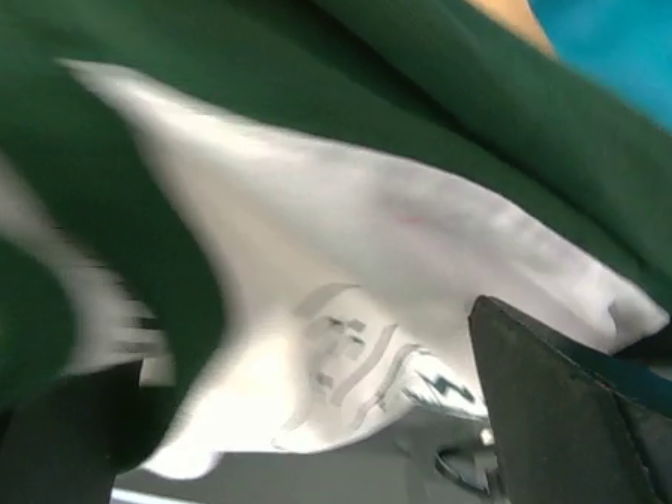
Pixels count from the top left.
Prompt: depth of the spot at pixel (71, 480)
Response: The spot at pixel (71, 480) has a depth from the camera of 0.104 meters.

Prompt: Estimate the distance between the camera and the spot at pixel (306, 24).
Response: From the look of it, the spot at pixel (306, 24) is 0.100 meters from the camera.

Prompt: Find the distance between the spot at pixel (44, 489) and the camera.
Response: Seen from the camera, the spot at pixel (44, 489) lies at a depth of 0.094 meters.

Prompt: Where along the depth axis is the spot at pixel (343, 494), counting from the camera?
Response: The distance between the lens and the spot at pixel (343, 494) is 0.437 meters.

